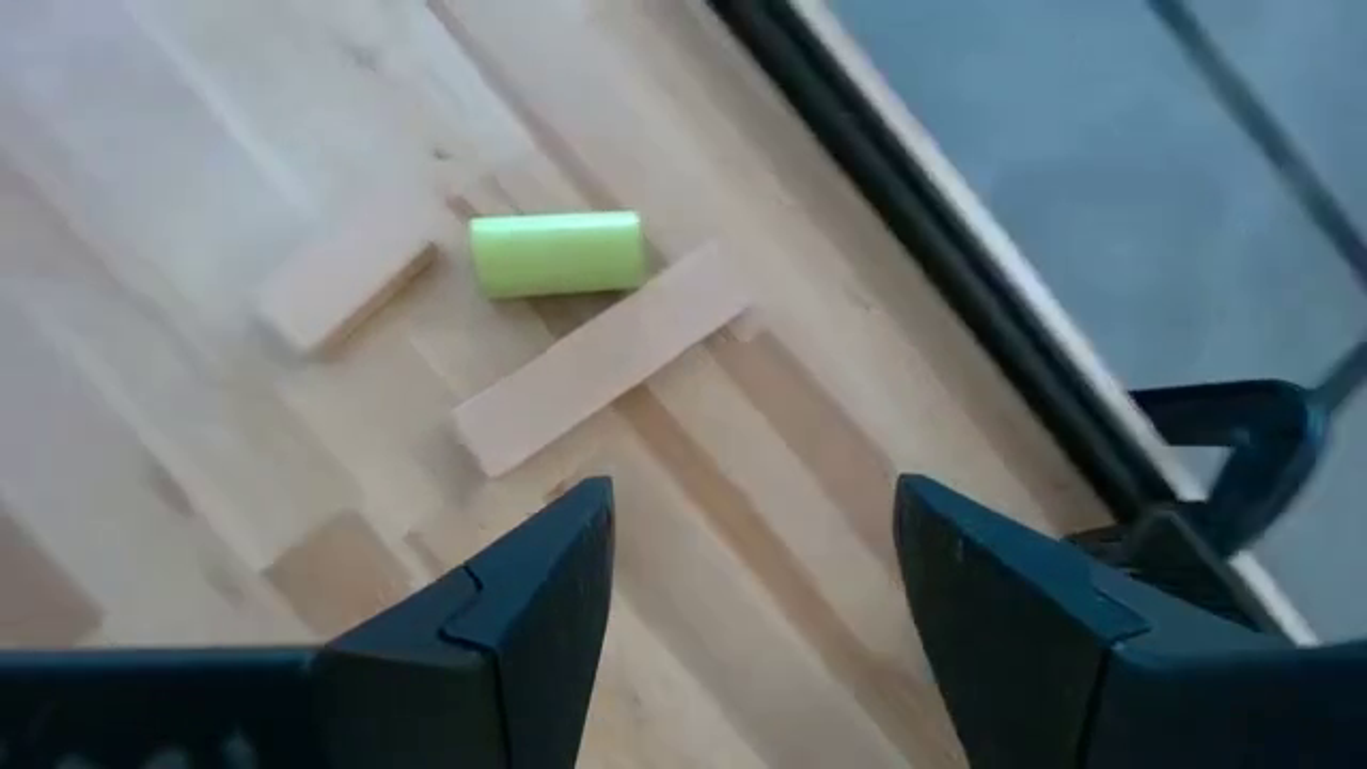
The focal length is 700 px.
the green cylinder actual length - 2.4in
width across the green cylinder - 1.1in
